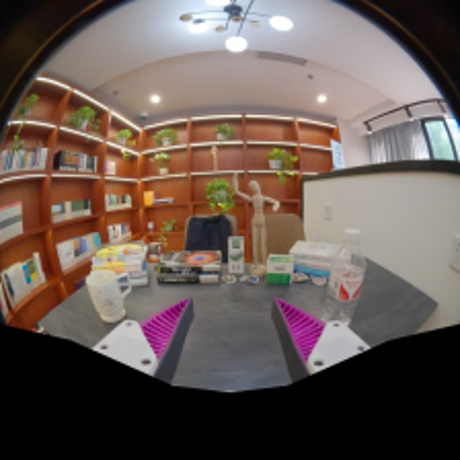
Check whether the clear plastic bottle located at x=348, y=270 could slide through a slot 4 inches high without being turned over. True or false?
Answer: False.
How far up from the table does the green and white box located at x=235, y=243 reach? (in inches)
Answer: Approximately 5.2 inches.
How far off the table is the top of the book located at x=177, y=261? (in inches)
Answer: Approximately 2.0 inches.
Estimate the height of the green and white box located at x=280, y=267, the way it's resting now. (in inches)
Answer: Approximately 3.0 inches.
